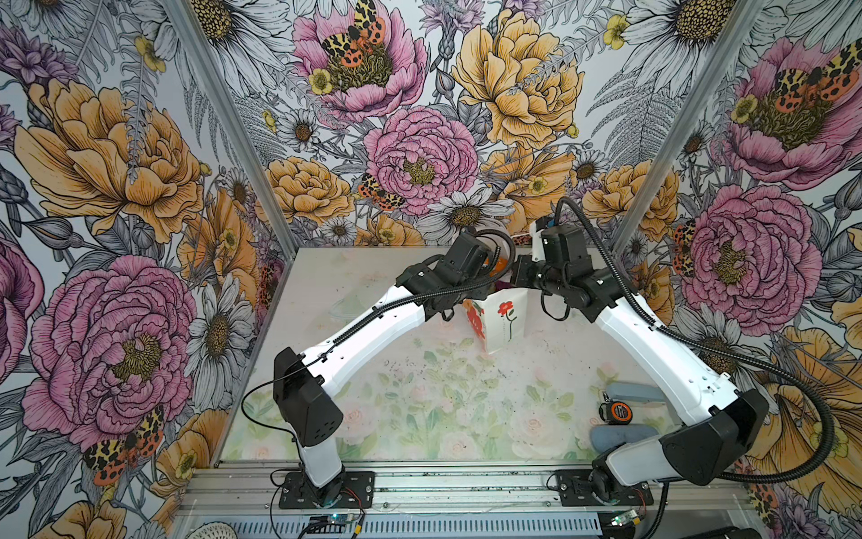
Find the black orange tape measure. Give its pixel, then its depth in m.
(616, 413), 0.834 m
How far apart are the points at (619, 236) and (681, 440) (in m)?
0.92
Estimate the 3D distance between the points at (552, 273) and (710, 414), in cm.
29.6
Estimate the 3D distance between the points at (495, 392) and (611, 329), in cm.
45.8
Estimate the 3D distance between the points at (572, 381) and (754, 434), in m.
0.50
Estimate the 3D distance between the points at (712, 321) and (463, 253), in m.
0.72
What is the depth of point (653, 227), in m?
1.08
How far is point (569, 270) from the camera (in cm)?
56.1
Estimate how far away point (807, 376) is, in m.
0.64
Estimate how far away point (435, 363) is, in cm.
94.8
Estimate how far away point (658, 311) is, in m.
1.05
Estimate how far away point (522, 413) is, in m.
0.87
